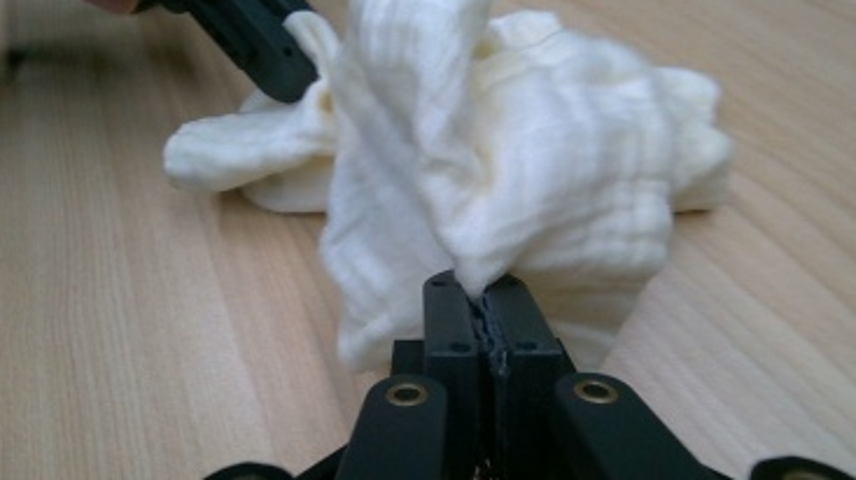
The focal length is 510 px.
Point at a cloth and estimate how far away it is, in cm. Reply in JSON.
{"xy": [514, 145], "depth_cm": 9.4}
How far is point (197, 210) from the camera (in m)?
0.182
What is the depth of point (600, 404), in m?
0.065
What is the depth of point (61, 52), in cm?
25.1
